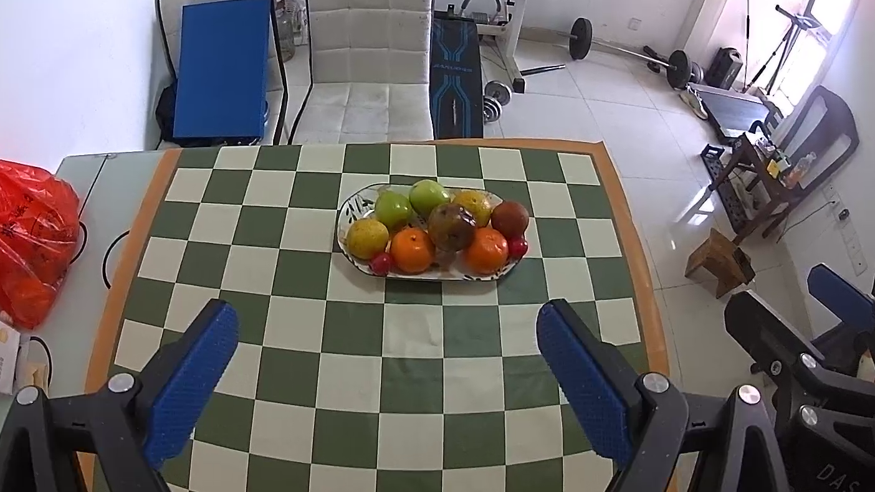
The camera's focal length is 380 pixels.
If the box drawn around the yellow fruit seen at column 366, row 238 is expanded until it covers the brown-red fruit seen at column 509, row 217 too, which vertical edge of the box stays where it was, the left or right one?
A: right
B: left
B
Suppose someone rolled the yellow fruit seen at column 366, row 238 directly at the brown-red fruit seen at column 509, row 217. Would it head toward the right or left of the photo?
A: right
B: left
A
